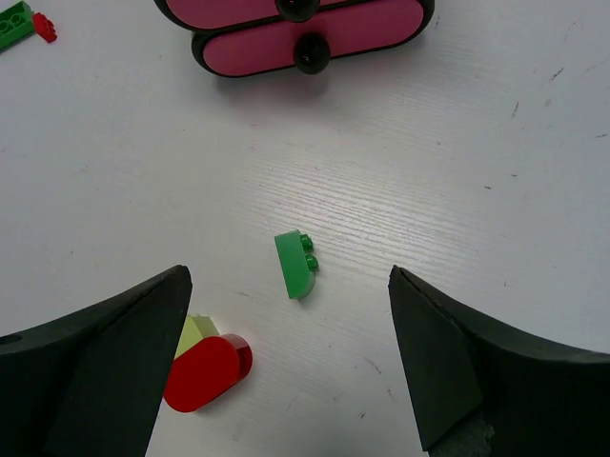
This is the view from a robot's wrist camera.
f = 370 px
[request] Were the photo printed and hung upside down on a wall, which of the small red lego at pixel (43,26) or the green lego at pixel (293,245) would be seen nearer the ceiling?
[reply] the green lego
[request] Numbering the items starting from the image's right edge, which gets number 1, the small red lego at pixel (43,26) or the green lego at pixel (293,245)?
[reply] the green lego
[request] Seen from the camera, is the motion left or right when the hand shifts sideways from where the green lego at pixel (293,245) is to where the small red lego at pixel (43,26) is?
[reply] left
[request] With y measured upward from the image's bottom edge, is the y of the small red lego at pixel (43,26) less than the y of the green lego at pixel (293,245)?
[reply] no
